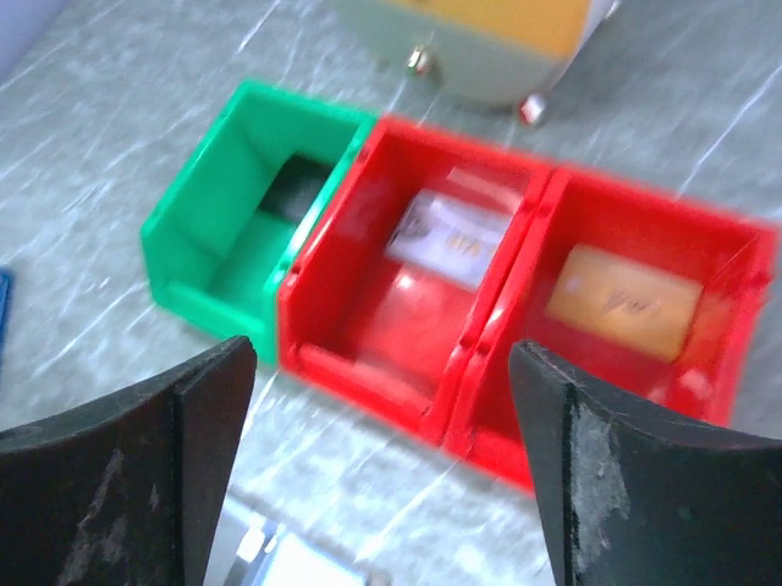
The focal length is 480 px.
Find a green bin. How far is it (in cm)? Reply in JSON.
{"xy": [237, 214], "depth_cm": 39.1}
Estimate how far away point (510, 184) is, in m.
0.311
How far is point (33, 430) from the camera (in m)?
0.078
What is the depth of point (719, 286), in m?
0.281
